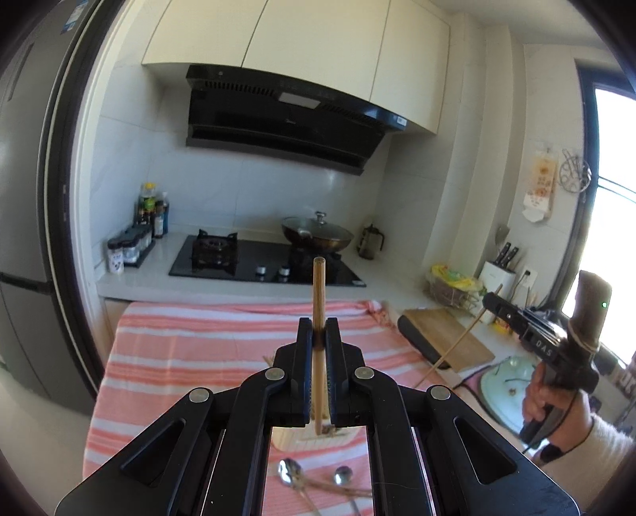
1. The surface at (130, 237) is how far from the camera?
0.684 m
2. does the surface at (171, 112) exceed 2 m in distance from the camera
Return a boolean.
false
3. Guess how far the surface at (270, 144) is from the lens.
1.022 m
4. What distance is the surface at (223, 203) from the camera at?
1.156 m
